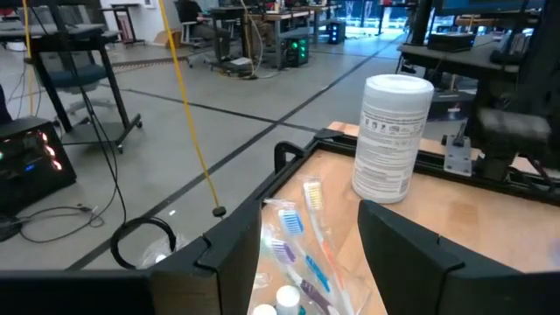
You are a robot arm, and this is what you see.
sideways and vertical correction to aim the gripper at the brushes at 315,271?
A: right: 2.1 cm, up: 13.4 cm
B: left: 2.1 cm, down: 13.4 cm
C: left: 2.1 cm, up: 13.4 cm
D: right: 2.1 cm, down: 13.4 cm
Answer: D: right: 2.1 cm, down: 13.4 cm
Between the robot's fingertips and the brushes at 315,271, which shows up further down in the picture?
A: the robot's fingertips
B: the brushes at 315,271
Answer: B: the brushes at 315,271
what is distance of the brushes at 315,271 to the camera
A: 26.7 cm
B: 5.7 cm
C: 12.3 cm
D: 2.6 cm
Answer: A: 26.7 cm
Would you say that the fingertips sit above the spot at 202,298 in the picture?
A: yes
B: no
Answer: A: yes
